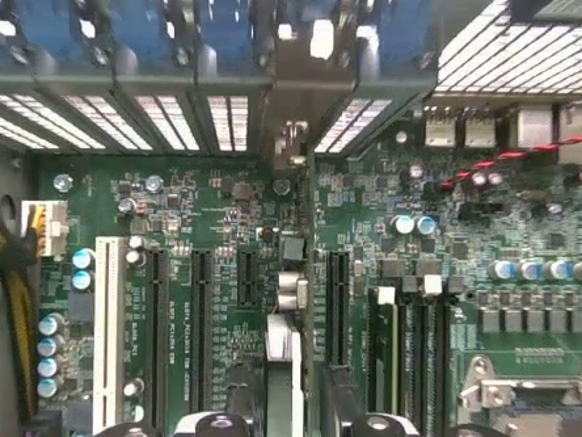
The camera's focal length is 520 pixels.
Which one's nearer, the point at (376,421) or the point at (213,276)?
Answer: the point at (376,421)
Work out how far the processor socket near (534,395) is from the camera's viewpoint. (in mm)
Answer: approx. 242 mm
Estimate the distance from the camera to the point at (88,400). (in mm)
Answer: approx. 223 mm
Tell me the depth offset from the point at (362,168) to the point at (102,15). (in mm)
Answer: approx. -123 mm
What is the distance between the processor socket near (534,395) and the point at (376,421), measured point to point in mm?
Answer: approx. 167 mm
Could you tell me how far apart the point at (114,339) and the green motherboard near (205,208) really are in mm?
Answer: approx. 70 mm
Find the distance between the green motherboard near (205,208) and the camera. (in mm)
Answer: approx. 235 mm
